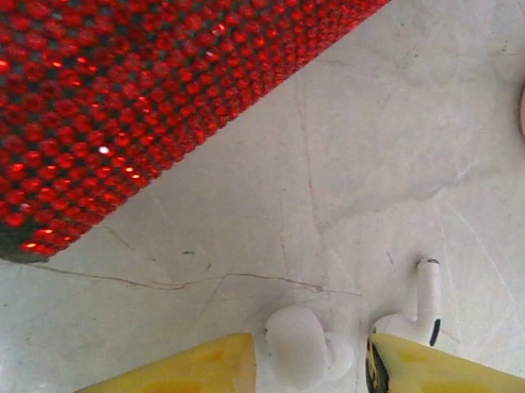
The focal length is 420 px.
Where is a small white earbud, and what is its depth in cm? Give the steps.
Pixel: (310, 356)
Edges: (292, 307), (320, 381)
Size in pixels = sqrt((320 - 292)^2 + (381 - 307)^2) = 79 px
Physical size ≈ 2.0 cm
Distance from the camera = focal length * physical size / size in pixels = 420 * 2.0 / 79 = 10.6 cm
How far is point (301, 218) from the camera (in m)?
0.106
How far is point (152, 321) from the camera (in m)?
0.094
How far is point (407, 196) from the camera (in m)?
0.119
